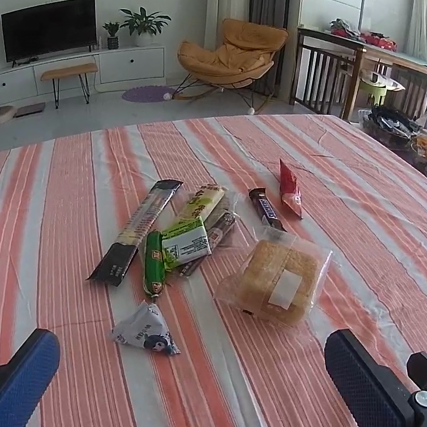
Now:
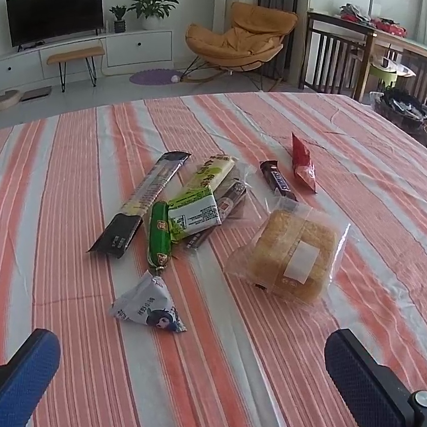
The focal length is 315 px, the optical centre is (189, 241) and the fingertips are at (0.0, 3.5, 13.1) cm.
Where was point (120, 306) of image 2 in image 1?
[119, 331]
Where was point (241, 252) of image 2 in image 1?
[231, 280]
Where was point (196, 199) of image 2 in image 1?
[188, 230]
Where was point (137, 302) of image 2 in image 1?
[135, 328]
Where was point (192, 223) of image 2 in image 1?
[184, 253]
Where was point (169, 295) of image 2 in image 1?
[164, 321]
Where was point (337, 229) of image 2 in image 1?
[320, 256]
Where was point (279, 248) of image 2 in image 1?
[265, 277]
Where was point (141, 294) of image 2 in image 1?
[138, 321]
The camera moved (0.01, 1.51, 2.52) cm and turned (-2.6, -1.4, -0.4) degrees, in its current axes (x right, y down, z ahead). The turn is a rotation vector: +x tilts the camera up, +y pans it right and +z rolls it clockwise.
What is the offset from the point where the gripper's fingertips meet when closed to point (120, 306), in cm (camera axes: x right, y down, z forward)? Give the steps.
Same point in image 1: (119, 331)
Lens distortion: small
With the camera's turn undone = (119, 331) rotated by (2.6, 1.4, 0.4) degrees = (127, 315)
Parallax in y = 315 - 306 = 9 px, too small to triangulate
Estimated depth ~ 26.4 cm
Right of the camera ~ -6.0 cm
Down from the camera ~ 5.6 cm
Offset = (right, down, depth) - fingertips = (-6.0, 5.6, 26.4) - (0.0, 3.5, 13.1) = (-6.0, 2.1, 13.3) cm
Between the fingers? no
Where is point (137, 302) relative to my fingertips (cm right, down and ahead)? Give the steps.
Same point in image 1: (135, 328)
Lens distortion: too large to triangulate
Estimated depth ~ 25.7 cm
Right of the camera ~ -4.4 cm
Down from the camera ~ 5.1 cm
Offset = (right, down, depth) - fingertips = (-4.4, 5.1, 25.7) - (0.0, 3.5, 13.1) = (-4.4, 1.6, 12.6) cm
Between the fingers? no
